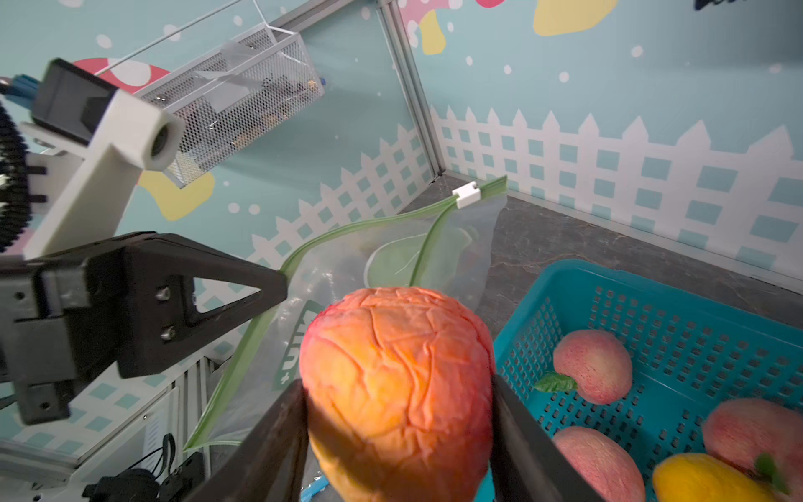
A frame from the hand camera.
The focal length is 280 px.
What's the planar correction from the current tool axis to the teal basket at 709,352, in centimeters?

right 29.0 cm, then down 11.4 cm

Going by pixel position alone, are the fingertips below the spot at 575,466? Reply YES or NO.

NO

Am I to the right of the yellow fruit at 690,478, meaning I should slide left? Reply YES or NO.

NO

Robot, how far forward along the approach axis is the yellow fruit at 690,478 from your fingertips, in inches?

around 2.3 in

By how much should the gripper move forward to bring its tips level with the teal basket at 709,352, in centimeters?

around 13.0 cm

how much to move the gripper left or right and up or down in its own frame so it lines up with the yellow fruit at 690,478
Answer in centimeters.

right 23.0 cm, then down 16.4 cm

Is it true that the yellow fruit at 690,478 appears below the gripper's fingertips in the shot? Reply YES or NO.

YES

